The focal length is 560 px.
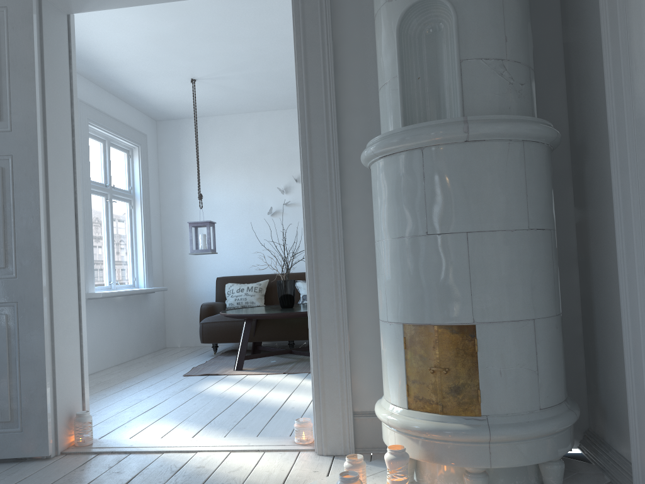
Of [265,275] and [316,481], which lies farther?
[265,275]

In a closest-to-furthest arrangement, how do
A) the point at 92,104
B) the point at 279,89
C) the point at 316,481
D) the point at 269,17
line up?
the point at 316,481, the point at 269,17, the point at 92,104, the point at 279,89

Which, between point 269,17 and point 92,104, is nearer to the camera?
point 269,17

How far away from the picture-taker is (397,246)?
2.07m

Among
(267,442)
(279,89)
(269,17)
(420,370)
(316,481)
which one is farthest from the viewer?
(279,89)

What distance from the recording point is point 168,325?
6.87m

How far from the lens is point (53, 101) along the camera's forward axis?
289cm

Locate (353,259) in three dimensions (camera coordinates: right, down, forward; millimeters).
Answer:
(143, 36, 2611)

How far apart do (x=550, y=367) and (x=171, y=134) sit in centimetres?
593

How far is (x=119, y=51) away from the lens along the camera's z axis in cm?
479

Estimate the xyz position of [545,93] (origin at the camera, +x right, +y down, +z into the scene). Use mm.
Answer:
(1007, -715, 2518)

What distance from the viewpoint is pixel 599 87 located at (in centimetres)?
211

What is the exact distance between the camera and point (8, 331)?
8.89 ft

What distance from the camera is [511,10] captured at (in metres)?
2.04

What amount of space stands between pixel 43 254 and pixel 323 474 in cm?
170

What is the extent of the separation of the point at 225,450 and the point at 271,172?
177 inches

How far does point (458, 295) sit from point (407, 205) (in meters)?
0.37

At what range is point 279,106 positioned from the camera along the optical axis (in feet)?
21.8

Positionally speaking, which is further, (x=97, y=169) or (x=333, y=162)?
(x=97, y=169)

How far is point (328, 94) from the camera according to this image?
2.59 metres

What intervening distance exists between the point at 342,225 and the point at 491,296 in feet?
2.90

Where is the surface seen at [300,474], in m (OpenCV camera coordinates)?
(-0.09, 0.92, 2.32)

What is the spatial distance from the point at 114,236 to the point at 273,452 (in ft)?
13.1
